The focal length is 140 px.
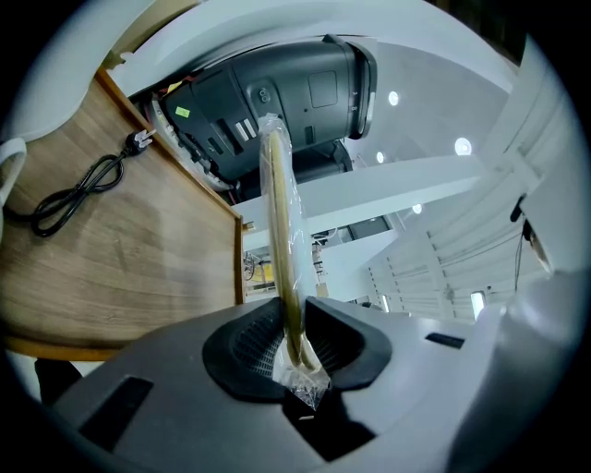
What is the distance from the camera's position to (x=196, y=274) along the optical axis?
20.3 cm

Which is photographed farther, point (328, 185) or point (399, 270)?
point (399, 270)

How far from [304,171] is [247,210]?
1.667 feet

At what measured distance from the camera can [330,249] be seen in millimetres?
4456

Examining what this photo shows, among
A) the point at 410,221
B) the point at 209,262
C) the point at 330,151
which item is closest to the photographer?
the point at 209,262

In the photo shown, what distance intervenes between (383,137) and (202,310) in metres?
5.379

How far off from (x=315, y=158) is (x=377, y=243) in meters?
4.224

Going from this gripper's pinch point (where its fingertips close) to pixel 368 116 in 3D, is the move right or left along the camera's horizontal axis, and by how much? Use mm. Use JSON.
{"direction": "right", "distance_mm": 351}

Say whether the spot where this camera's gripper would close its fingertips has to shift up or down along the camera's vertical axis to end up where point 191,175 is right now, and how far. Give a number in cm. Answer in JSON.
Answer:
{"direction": "up", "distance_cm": 16.2}

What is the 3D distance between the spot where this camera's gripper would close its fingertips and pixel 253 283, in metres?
1.330

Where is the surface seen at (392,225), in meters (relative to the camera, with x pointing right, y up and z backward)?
(3.577, 0.226, -4.404)

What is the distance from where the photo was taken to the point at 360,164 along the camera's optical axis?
4.277m

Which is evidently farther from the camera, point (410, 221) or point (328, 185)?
point (410, 221)

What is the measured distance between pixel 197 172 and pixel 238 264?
60.5 centimetres

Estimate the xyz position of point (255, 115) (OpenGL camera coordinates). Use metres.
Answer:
(-0.164, 0.499, -0.477)

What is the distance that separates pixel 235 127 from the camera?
49.9cm

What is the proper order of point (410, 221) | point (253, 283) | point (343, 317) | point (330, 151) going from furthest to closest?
point (410, 221) > point (253, 283) > point (330, 151) > point (343, 317)

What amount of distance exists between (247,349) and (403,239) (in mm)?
3276

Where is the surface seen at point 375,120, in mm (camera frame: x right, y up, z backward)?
(2590, 3552, -3331)

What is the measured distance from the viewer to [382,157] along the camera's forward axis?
3890 mm

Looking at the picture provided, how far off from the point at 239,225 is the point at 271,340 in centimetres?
33.0

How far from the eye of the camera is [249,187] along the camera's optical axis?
3.299 ft

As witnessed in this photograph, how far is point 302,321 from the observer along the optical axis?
9.5cm

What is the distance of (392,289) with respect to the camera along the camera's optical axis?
3050 millimetres

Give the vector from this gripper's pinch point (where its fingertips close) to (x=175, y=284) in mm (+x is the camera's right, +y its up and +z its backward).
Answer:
(-181, -23, -51)

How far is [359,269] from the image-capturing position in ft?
13.226
